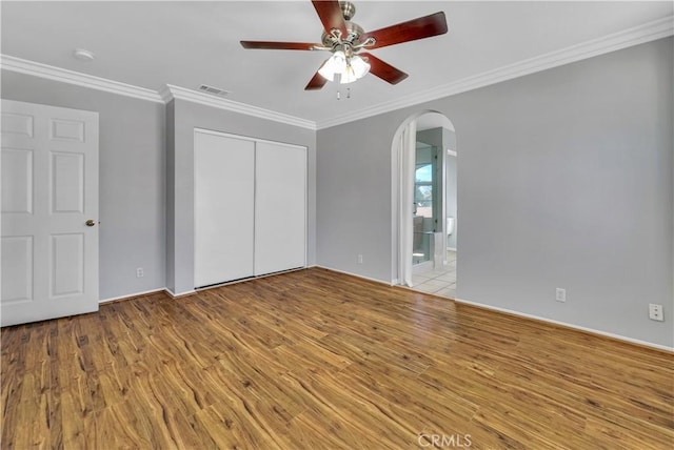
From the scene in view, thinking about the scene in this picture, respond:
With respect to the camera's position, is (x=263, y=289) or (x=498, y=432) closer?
(x=498, y=432)

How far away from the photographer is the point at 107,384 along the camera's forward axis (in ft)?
6.10

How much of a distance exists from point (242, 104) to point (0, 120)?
2289 mm

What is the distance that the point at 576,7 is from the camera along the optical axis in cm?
203

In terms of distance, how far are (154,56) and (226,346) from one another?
2630mm

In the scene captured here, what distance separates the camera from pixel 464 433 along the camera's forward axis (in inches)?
57.9

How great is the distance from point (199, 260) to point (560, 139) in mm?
4137

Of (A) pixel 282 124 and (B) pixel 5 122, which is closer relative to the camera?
(B) pixel 5 122

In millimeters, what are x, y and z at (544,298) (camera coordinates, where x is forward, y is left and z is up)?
(2791, -1954, -688)

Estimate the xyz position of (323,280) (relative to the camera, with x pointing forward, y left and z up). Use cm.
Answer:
(431, 19, -80)

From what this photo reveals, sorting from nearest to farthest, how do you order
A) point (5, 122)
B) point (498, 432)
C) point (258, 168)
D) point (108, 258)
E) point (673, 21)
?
point (498, 432)
point (673, 21)
point (5, 122)
point (108, 258)
point (258, 168)

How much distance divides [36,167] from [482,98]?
442 cm

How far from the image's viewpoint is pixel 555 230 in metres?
2.71

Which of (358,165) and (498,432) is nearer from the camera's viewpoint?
(498,432)

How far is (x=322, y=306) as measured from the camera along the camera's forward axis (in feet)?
10.7

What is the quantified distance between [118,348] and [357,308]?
2.12 meters

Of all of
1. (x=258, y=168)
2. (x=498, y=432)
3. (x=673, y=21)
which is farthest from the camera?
(x=258, y=168)

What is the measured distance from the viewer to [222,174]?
4004mm

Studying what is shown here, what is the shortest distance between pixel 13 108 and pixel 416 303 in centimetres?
430

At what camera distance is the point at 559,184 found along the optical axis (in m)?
2.68

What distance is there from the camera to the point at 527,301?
2895mm

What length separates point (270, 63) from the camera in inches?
111

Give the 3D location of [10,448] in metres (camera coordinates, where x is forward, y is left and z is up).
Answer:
(1.37, 1.51, -1.03)
